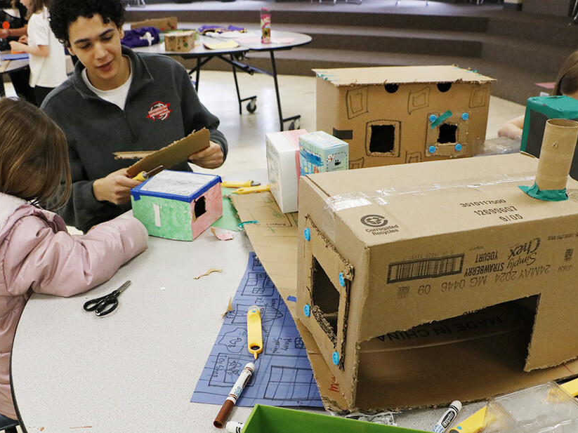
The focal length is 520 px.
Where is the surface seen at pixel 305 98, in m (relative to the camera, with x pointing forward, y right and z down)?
(5.41, 0.18, -1.23)

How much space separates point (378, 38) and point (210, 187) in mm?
5501

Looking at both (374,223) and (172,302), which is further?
(172,302)

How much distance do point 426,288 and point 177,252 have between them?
0.69m

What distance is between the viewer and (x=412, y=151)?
143 cm

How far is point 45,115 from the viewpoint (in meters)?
1.18

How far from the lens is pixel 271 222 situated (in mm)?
1307

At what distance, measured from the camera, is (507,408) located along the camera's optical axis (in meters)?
0.76

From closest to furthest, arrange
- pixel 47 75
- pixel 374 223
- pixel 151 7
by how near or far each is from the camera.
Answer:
pixel 374 223 → pixel 47 75 → pixel 151 7

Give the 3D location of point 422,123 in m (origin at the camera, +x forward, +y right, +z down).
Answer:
(1.39, 0.36, -0.25)

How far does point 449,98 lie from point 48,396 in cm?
115

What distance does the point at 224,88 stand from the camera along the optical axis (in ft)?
19.9

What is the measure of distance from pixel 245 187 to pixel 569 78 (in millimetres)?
1104

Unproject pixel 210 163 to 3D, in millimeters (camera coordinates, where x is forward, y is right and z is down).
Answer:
(1617, -246, -167)

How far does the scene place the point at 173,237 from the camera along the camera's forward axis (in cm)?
128

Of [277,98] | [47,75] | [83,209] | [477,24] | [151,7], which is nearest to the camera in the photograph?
[83,209]

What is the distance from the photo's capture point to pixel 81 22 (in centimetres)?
149

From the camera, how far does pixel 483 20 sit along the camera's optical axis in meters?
6.20

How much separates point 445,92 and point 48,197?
103 centimetres

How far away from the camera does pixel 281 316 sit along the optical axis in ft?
3.32

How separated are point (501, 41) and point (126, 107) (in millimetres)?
5182

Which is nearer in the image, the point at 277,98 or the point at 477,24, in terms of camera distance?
the point at 277,98

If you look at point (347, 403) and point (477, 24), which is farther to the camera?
point (477, 24)
